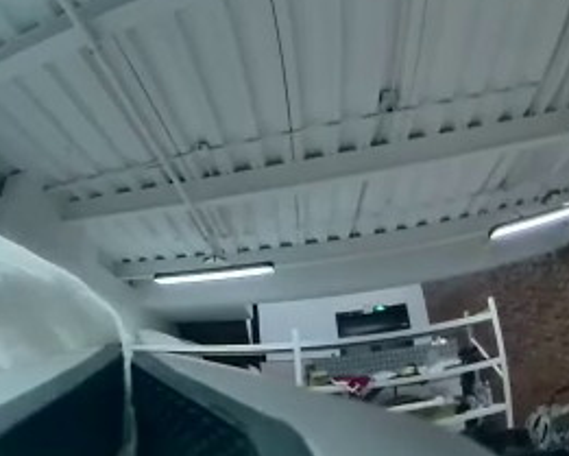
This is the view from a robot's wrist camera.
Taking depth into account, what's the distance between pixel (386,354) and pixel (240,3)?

About 4.17 m

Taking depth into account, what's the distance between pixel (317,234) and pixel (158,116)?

About 2.25 m

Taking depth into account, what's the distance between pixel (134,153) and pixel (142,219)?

About 0.99 m

